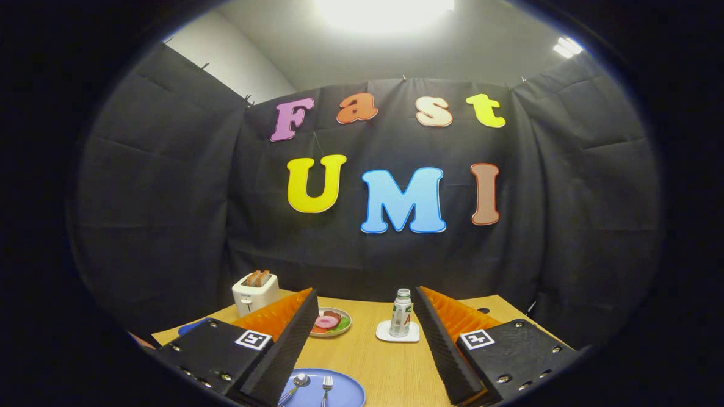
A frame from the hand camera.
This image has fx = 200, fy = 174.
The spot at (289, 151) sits 35.1 inches from the camera.
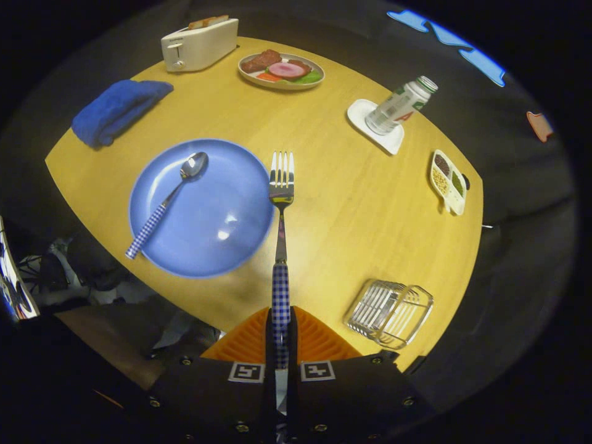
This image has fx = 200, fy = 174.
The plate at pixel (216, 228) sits 10.1 inches from the camera.
